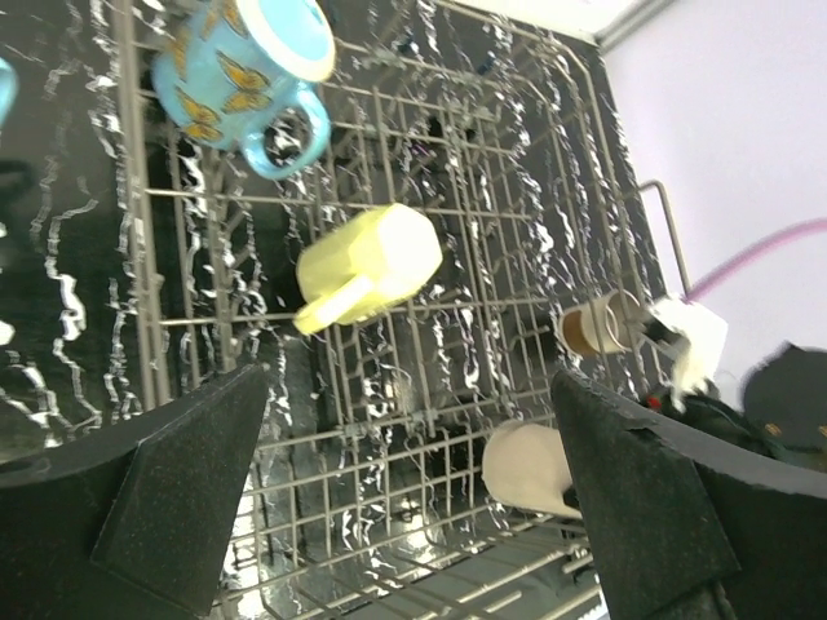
Centering the tool tip on the light blue mug near (x=246, y=61) calls for a sideways translation of 11cm to the left.
The axial distance from the jaws to the light blue mug near (x=246, y=61) is 26cm.
